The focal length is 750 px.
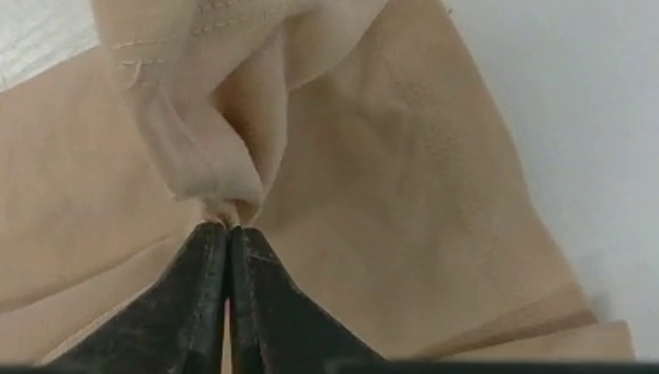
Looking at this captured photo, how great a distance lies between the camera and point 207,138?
5.97 inches

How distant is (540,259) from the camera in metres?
0.243

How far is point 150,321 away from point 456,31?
171 millimetres

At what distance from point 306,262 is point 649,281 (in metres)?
0.115

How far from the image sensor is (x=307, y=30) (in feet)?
0.537

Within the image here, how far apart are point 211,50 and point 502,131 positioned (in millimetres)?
122

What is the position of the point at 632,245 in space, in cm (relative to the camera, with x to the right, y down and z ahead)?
(9.7, 1.9, 25.7)

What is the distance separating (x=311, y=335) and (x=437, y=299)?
150 mm

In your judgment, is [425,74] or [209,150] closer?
[209,150]

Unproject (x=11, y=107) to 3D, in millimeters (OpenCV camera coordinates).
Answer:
(-95, -24, 214)

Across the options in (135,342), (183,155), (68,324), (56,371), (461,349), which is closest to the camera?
(56,371)

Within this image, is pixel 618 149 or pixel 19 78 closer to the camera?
pixel 19 78

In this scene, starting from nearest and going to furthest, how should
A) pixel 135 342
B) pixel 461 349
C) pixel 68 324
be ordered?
pixel 135 342 < pixel 68 324 < pixel 461 349

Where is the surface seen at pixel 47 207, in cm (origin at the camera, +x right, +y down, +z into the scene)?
(-8.3, 0.6, 21.2)

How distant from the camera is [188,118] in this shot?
0.486ft

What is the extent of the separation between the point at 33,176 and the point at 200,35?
95mm

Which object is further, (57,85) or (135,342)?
(57,85)

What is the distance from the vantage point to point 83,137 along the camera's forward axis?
0.213m

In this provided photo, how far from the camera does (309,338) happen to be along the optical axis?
89mm

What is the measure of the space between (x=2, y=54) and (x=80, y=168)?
0.043m

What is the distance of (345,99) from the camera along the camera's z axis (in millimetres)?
224

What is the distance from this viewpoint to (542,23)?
0.807 feet

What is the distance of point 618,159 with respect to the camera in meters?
0.254
